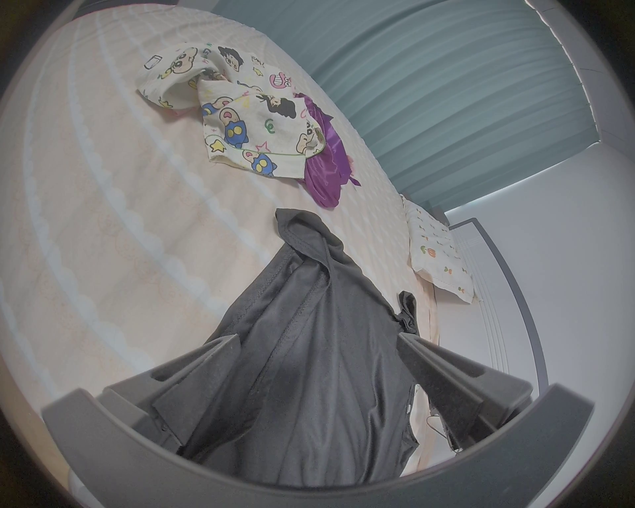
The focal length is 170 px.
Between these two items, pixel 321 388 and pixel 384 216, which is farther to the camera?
pixel 384 216

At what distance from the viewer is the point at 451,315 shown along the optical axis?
2.153 feet

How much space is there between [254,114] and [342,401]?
40.8 centimetres

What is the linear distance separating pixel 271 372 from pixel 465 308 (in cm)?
89.4

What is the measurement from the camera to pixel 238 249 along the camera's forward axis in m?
0.172

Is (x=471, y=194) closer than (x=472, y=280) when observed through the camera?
No

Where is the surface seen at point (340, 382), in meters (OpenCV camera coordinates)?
(0.032, 0.171, 0.195)

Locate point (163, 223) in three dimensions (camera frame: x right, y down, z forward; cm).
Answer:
(-13.9, -2.8, 12.2)

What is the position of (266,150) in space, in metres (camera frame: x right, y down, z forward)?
(-0.075, -0.154, 0.226)

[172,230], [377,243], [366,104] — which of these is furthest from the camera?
[366,104]

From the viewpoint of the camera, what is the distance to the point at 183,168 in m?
0.146

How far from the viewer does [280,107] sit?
0.201 m

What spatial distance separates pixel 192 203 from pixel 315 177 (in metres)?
0.196

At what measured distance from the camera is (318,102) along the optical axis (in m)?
0.599

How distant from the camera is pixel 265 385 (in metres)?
0.133

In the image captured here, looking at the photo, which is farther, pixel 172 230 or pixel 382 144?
pixel 382 144

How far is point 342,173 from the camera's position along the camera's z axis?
1.094 ft

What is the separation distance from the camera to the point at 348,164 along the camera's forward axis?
340 millimetres

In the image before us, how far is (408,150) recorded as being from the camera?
3.769ft

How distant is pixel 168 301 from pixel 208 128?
0.716 feet

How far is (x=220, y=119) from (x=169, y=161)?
3.57 inches

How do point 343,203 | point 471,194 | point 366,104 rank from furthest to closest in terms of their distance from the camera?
point 471,194
point 366,104
point 343,203

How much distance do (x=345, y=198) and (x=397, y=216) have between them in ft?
1.527
